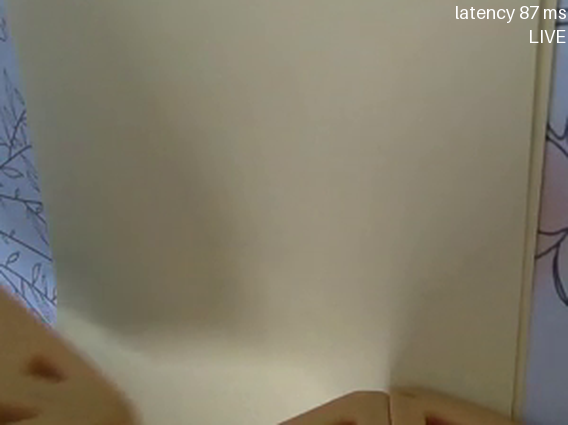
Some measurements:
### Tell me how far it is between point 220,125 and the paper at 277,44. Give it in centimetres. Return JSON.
{"result_cm": 1.7}

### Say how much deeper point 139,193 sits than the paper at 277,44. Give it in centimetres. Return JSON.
{"result_cm": 3.4}

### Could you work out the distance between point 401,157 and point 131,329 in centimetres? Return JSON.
{"result_cm": 7.6}

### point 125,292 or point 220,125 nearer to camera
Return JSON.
{"result": "point 220,125"}

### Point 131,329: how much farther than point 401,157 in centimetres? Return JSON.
{"result_cm": 6.0}

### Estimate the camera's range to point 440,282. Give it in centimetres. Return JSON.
{"result_cm": 8.2}

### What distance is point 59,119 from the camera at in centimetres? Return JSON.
{"result_cm": 13.3}

